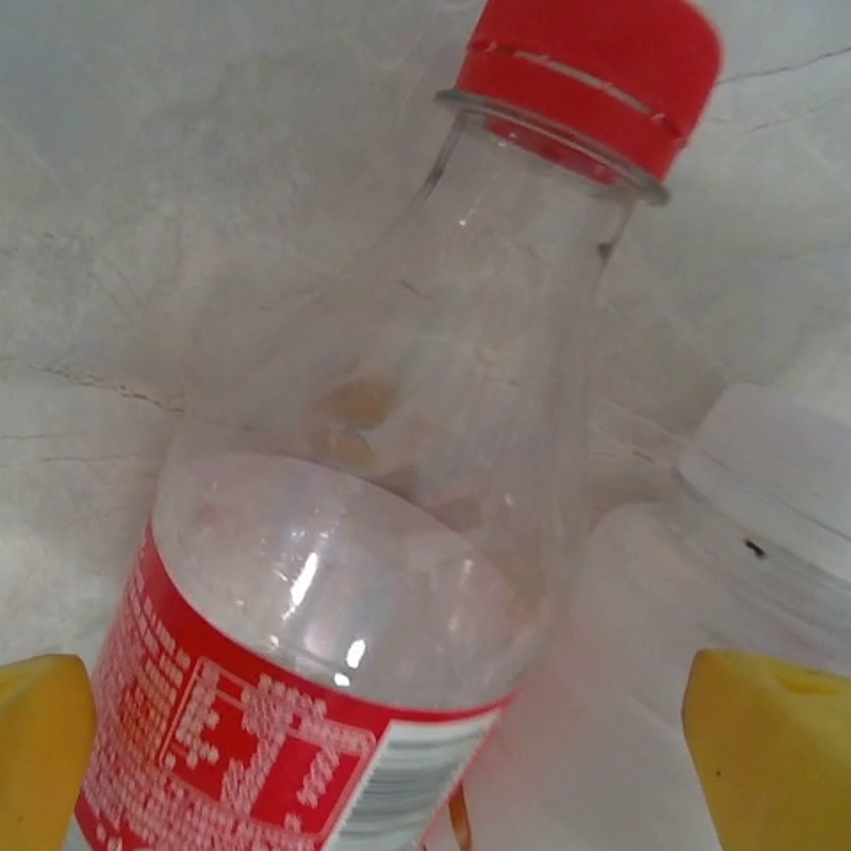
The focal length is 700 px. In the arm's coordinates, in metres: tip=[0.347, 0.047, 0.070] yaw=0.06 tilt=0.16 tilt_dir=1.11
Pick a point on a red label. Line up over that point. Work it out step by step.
Red label: pixel (224, 752)
Where the gripper would land: (387, 691)
Error right in the picture ≈ -0.021 m
Error up in the picture ≈ -0.004 m
Picture right, in the arm's axes = (cos(yaw), sin(yaw)) = (cos(0.06), sin(0.06)) = (0.998, 0.060)
Picture up, in the arm's axes = (-sin(yaw), cos(yaw)) = (-0.060, 0.998)
Move = error right × picture right + error up × picture up = -0.021 × (0.998, 0.060) + (-0.004) × (-0.060, 0.998) = (-0.021, -0.005) m
Goal = tip + move = (0.347, 0.047) + (-0.021, -0.005) = (0.326, 0.042) m
Length of the move = √((-0.021)² + (-0.005)²) = 0.022 m
Lined up before moving (within 0.02 m)? 0.022 ≥ 0.02, so no
